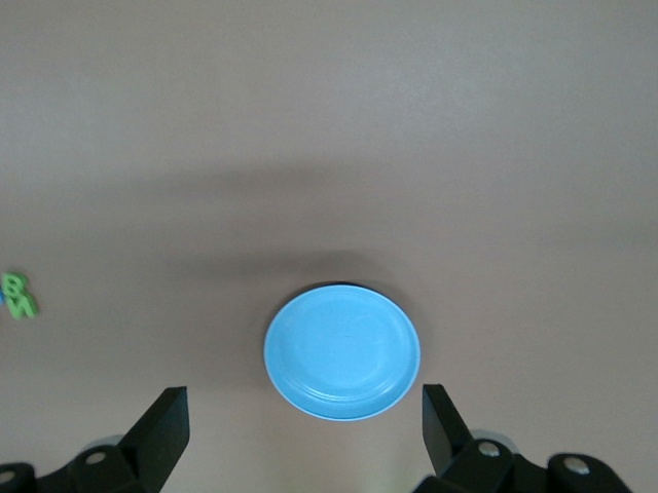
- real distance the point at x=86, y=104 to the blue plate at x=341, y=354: 43.4 centimeters
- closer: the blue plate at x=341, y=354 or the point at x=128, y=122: the point at x=128, y=122
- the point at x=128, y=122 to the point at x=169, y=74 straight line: 7.5 centimeters
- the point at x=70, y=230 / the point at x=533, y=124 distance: 57.0 centimeters
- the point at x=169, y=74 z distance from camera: 44.1 centimeters
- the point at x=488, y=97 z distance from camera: 43.4 centimeters
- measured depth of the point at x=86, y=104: 45.3 centimeters
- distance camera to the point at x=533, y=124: 44.1 centimeters
